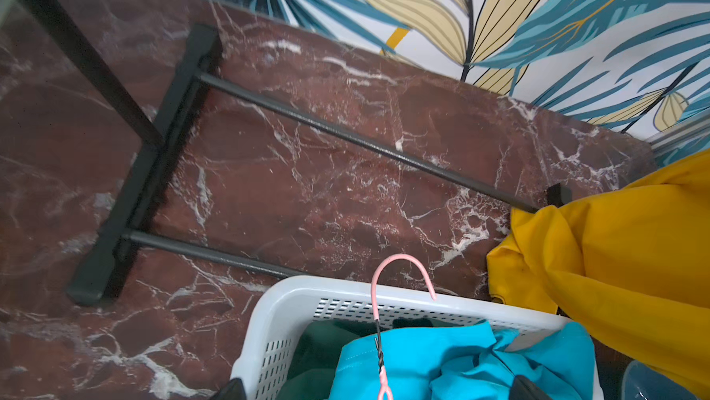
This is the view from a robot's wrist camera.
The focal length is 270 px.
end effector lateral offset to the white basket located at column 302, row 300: Left 6.4 cm
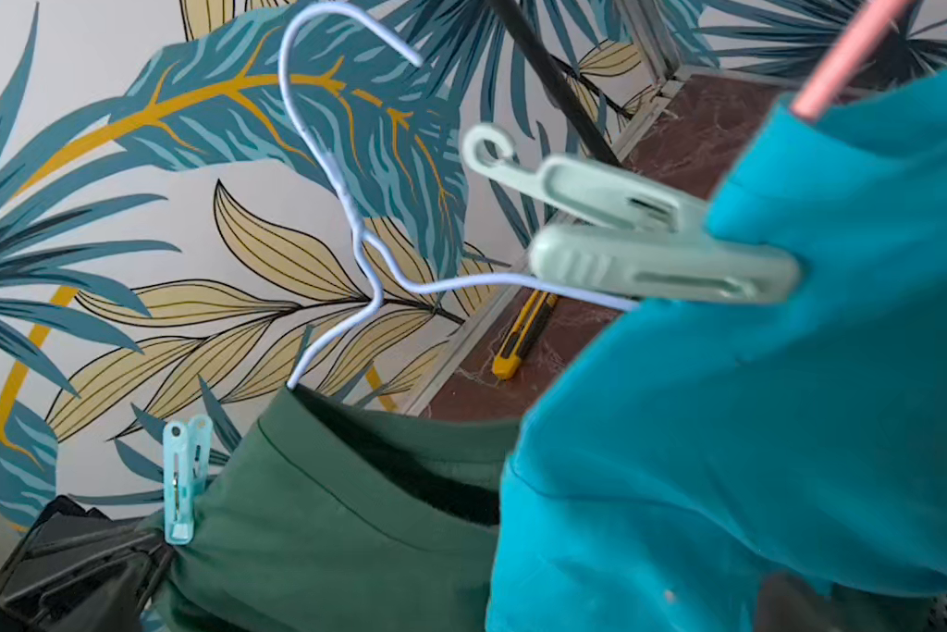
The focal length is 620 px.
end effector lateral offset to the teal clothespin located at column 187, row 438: Left 12.8 cm
